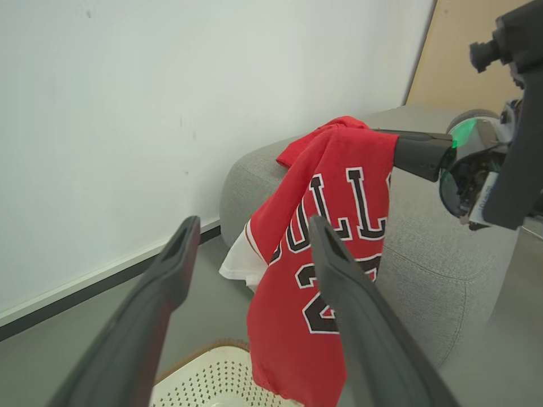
What depth does the camera see pixel (69, 344) at? Roughly is fine.
Answer:
52 cm
If I drew a straight line from pixel (227, 290) to pixel (26, 325), how long would it be? Roughly is fine.
Answer:
45 cm
Pixel (119, 145) or pixel (279, 113), farther from camera?
Answer:
Pixel (279, 113)
Find out if pixel (26, 325) is farther than 90 cm from the camera
Write 1 for yes and 0 for no.
Answer:
0
How far away does pixel (227, 290) sit from the point where this was shot? Roughly is fine.
Answer:
70 cm
Camera distance of pixel (494, 335)? Roughly is fine.
Answer:
69 cm
So how far away from us is pixel (210, 249) in this picture? Roughly is fine.
Answer:
81 cm
Estimate, in the real 3D scene, the distance from pixel (69, 344) to pixel (119, 145). Roughly is fine.
Answer:
43 cm
